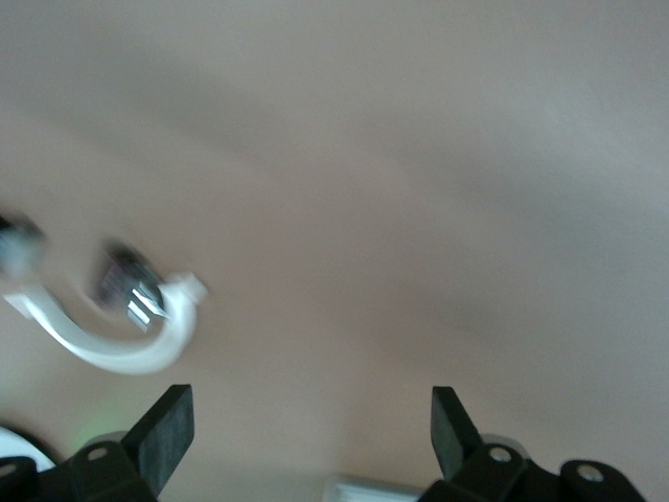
Could you tell me how far to the left or right the white C-shaped clip at (136, 356) is from the fingers? Report lengths in cm.

21 left

How far does the TCP still need to travel forward to reach the level of the white C-shaped clip at (136, 356)? Report lengths in cm. Digits only.

27

